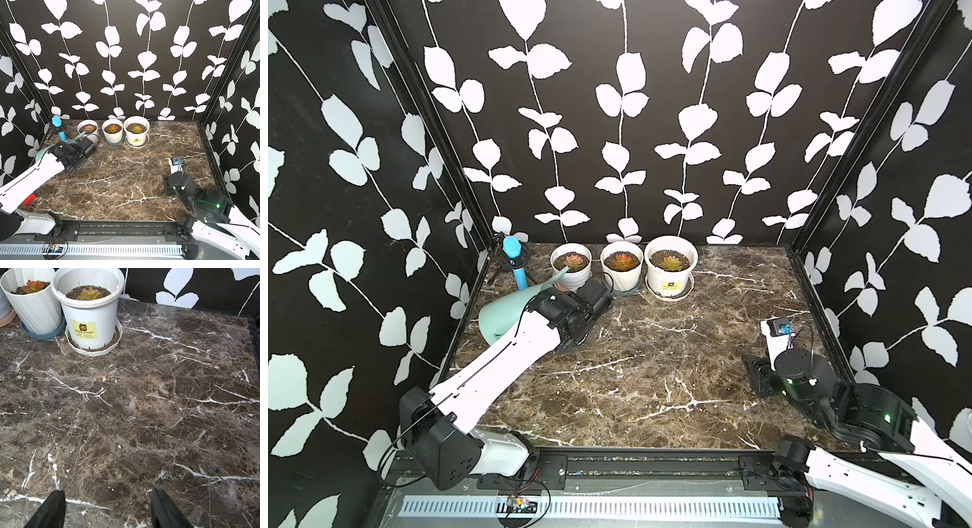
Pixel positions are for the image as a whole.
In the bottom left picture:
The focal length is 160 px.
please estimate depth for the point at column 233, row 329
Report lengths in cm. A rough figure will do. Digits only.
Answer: 57
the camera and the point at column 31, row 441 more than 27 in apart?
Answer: no
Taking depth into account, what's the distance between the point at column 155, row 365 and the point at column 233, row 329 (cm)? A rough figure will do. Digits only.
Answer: 29
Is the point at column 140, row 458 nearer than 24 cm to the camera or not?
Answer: no
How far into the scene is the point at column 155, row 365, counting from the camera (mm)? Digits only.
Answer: 467
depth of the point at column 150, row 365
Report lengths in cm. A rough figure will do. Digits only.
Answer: 46
